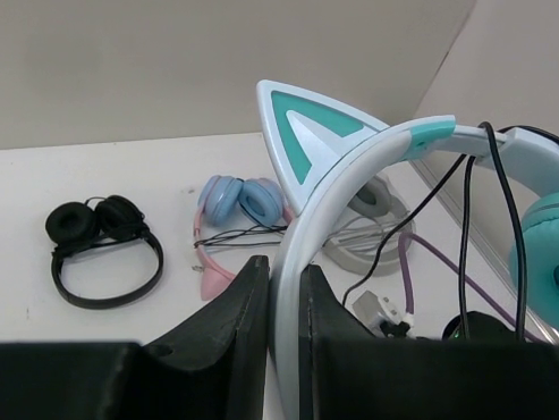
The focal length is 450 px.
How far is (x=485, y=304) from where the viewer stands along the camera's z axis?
792mm

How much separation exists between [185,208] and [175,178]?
72 millimetres

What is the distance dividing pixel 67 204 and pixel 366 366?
70.0 cm

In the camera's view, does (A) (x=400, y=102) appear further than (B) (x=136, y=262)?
Yes

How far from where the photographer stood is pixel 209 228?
2.452 feet

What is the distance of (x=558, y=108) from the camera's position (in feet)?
2.606

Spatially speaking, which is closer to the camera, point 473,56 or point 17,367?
point 17,367

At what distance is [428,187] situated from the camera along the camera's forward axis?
3.234ft

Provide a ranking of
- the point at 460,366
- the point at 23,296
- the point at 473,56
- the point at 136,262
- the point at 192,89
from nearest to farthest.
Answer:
the point at 460,366 → the point at 23,296 → the point at 136,262 → the point at 192,89 → the point at 473,56

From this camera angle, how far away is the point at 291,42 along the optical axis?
82.1 centimetres

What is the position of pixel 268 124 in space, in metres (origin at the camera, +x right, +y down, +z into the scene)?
(-0.004, -0.029, 0.153)

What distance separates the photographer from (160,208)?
0.760m

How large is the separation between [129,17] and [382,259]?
0.551m

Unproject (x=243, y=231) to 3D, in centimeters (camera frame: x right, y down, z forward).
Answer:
(-6.1, 3.6, 76.3)

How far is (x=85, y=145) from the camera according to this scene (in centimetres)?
81.3

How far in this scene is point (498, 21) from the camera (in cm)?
88.0

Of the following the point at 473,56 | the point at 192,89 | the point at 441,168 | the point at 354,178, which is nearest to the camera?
the point at 354,178

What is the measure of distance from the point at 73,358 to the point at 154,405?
0.048 ft

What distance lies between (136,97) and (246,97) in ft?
0.681

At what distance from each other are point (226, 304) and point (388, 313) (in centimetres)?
34.4

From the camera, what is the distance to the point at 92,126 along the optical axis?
0.797 meters

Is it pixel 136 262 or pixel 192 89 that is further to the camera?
pixel 192 89

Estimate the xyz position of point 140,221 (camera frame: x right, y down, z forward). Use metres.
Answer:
(-0.208, 0.018, 0.678)
